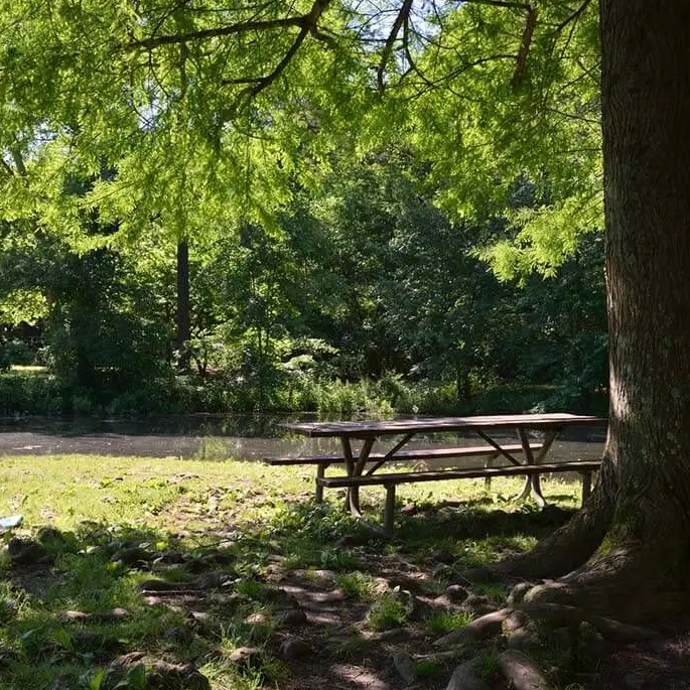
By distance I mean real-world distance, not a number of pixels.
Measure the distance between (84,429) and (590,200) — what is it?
1463 centimetres

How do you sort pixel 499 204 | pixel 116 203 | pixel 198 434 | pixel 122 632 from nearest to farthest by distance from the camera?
pixel 122 632 < pixel 116 203 < pixel 499 204 < pixel 198 434

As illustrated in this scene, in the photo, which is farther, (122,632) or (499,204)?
(499,204)

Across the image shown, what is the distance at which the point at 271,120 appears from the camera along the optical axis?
28.0ft

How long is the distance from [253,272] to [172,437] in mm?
10390

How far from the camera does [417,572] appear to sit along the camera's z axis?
583 centimetres

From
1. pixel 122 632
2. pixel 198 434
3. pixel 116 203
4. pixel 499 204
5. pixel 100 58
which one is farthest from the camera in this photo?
pixel 198 434

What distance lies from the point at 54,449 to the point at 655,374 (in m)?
13.6

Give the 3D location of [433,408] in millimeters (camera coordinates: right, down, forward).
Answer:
(2687, 1921, 26244)

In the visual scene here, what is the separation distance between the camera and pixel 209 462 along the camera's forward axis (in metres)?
12.5

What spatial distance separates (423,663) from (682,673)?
1.12 m

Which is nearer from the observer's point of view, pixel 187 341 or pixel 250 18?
pixel 250 18

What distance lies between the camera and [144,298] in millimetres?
28225

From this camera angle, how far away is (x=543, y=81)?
817cm

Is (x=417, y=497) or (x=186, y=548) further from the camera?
(x=417, y=497)

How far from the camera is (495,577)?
534cm

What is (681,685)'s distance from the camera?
3.62m

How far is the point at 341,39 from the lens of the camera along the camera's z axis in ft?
26.0

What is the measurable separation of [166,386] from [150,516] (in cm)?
1948

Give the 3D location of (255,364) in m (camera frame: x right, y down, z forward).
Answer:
(-2.88, 0.61, 28.03)

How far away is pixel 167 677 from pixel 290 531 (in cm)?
364

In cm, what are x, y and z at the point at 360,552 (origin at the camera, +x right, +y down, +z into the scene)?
(11, 154, 646)

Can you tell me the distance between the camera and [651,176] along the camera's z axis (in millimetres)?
4699
